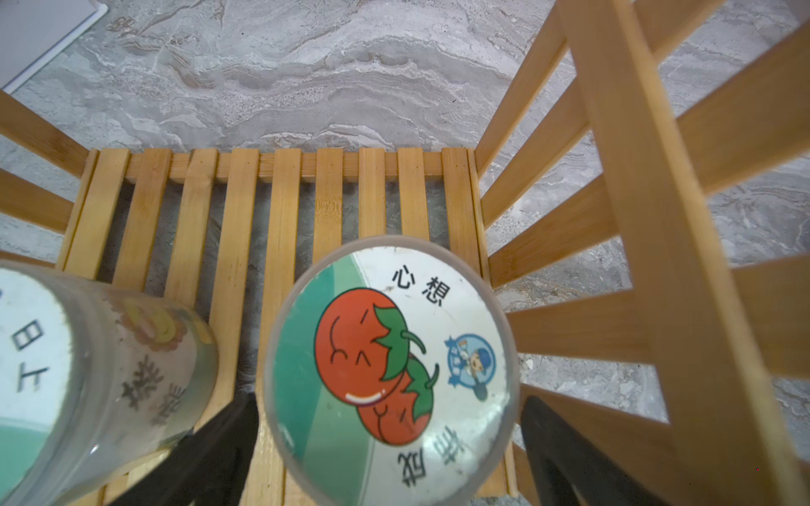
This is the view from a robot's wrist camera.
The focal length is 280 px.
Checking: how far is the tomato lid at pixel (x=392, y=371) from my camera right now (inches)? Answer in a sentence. From the viewpoint of this photo, the tomato lid at pixel (x=392, y=371) is 3.7 inches away.
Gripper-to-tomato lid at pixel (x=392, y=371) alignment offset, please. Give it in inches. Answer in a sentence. The planar move that aligns the end effector with the tomato lid at pixel (x=392, y=371) is 0.0 inches to the right and 0.5 inches up.
